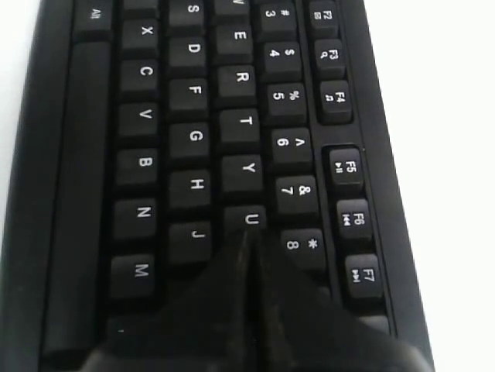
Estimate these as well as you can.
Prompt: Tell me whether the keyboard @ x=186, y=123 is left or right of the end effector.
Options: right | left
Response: left

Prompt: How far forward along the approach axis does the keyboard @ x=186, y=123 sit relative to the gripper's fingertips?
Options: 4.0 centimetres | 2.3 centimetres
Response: 4.0 centimetres

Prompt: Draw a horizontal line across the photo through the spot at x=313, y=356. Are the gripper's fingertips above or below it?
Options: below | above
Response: above

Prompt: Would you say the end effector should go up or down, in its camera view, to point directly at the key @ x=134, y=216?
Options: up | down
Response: up

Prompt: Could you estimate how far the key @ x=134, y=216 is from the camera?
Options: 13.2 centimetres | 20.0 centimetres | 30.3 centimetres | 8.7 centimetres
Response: 13.2 centimetres

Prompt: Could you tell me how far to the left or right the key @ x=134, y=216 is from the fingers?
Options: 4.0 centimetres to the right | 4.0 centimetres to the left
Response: 4.0 centimetres to the left

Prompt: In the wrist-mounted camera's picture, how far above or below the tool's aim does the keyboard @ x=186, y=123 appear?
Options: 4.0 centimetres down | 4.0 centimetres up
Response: 4.0 centimetres up

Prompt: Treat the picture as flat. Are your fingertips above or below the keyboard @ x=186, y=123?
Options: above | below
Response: below

